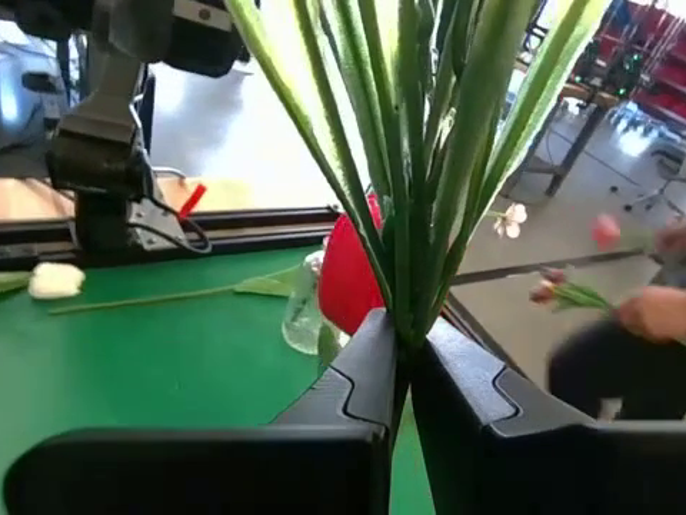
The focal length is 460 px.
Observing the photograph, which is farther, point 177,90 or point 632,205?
point 632,205

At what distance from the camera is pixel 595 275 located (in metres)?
2.73

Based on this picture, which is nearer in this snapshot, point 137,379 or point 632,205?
point 137,379

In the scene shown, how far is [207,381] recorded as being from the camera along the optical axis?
44.3cm

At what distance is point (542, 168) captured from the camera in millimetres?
3524

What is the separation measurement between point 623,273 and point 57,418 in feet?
10.47

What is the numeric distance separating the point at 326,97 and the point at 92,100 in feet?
1.51

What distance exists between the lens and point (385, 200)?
9.0cm

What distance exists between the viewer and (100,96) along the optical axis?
1.517 ft

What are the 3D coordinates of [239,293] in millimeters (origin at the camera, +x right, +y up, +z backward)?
(-120, -42, -551)

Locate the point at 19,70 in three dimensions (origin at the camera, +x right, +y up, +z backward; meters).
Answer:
(-1.540, 0.890, -2.259)

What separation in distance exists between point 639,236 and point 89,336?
392.6 cm

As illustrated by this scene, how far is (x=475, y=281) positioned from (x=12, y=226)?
2.06 meters

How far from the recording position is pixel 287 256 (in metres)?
0.64

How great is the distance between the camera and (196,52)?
0.27m

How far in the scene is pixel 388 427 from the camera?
0.06 metres

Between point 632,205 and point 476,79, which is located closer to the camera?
point 476,79

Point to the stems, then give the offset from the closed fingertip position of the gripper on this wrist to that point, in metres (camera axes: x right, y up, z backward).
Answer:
(405, 186), offset (-0.005, 0.031, 0.022)
